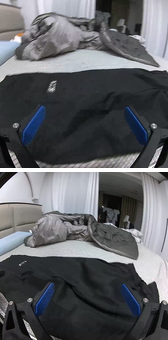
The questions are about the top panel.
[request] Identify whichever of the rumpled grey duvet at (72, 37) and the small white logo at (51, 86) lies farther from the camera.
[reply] rumpled grey duvet
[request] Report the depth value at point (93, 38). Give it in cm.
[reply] 87.6
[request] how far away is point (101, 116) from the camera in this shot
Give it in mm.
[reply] 223
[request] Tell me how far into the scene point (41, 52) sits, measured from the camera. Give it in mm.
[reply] 563
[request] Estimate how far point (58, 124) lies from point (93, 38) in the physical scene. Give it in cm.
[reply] 88.7
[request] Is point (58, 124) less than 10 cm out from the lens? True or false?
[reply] false
